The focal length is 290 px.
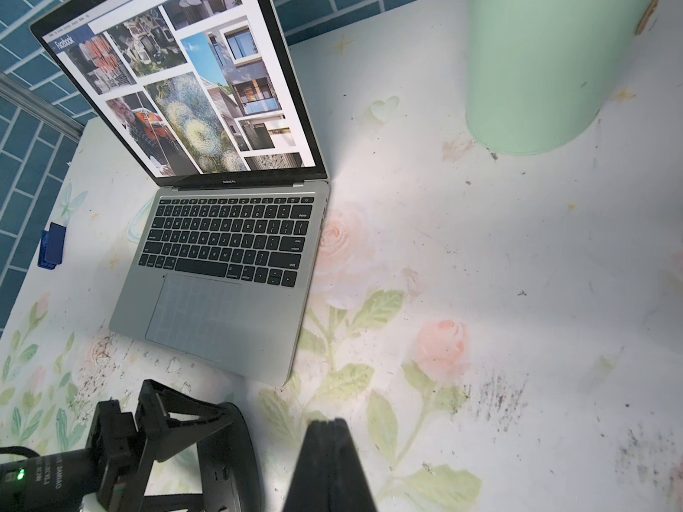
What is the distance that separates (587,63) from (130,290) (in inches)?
21.09

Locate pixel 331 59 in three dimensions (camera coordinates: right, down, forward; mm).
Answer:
(-15, -257, 418)

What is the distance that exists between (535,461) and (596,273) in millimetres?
134

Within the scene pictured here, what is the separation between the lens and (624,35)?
19.3 cm

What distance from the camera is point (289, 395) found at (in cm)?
28.3

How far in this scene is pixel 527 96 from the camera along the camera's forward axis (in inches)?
8.97

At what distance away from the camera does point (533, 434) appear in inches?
8.36

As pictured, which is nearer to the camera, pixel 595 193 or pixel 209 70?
pixel 595 193

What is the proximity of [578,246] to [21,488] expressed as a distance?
1.314ft

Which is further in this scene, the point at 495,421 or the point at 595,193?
the point at 595,193

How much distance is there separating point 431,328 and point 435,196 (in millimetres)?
120

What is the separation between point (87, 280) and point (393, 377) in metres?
0.530

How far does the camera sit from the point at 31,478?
15.5 centimetres

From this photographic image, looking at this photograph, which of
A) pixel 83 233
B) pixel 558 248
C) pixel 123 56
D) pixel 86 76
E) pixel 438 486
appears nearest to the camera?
pixel 438 486

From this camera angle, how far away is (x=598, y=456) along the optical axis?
19.8 cm

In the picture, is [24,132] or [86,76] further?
[24,132]

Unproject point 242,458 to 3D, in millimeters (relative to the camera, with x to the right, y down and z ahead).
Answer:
(-91, 173, 255)

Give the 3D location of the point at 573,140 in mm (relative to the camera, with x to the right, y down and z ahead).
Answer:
(197, -92, 269)

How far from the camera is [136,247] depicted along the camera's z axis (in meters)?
0.431

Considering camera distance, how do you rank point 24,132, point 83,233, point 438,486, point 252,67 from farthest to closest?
point 24,132 → point 83,233 → point 252,67 → point 438,486

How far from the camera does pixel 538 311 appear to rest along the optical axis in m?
0.236

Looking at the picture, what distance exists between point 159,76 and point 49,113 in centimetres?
62.2

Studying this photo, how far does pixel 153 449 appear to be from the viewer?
184mm
